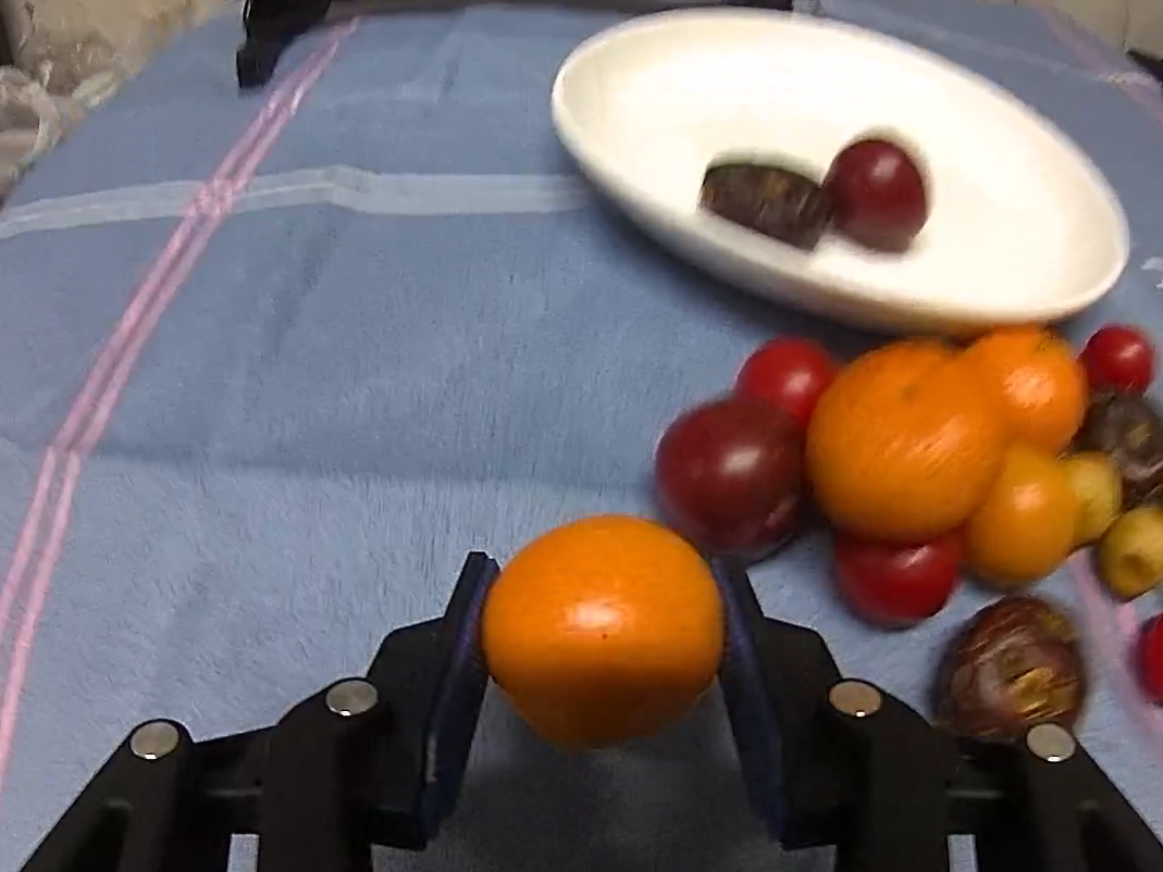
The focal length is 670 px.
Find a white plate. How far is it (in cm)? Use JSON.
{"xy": [1024, 234], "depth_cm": 25.2}
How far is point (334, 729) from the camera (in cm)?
6.8
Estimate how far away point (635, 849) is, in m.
0.118
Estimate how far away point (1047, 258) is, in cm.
23.5
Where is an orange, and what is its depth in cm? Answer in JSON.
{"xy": [601, 622], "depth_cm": 8.9}
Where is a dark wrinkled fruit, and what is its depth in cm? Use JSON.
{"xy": [1012, 671], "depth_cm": 12.2}
